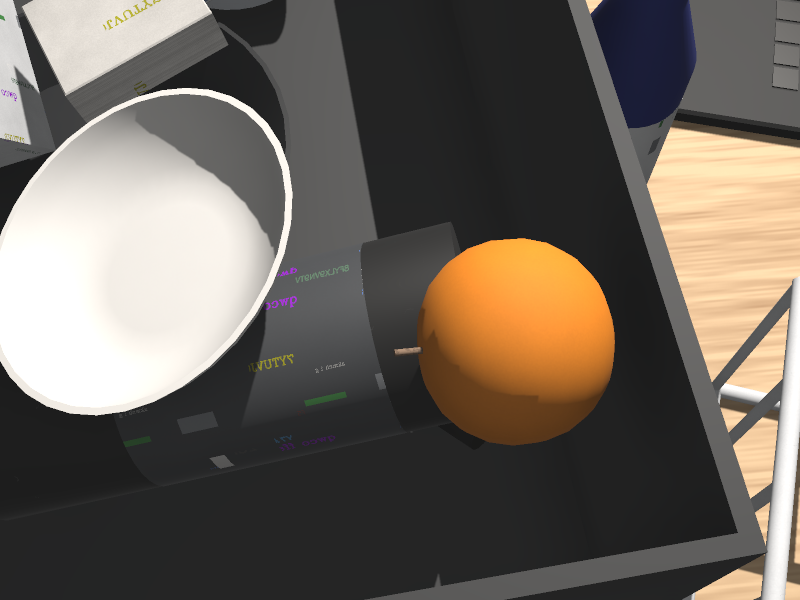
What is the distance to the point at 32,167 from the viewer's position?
1.966 feet

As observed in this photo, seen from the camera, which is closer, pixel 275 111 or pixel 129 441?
pixel 129 441

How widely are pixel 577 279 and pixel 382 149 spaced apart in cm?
30.4

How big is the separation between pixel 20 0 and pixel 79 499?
39.9 cm

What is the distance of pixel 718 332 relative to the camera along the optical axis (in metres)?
0.55

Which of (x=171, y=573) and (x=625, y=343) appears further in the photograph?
(x=171, y=573)

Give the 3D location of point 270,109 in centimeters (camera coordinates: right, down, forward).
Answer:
(-7.9, -11.6, 57.7)

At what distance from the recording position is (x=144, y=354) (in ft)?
1.30

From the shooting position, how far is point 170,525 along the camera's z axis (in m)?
0.51

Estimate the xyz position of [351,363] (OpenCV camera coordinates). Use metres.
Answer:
(-0.020, 0.026, 0.389)

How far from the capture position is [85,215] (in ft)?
1.42

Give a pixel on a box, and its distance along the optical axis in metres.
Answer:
(120,45), 0.498 metres

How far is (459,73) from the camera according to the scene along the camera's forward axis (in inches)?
24.83

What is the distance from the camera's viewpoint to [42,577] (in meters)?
0.49

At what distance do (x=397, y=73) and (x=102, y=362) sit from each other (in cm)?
31.8

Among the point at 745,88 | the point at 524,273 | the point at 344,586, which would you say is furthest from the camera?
the point at 745,88

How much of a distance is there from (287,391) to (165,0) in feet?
0.79

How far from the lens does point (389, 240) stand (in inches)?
16.32
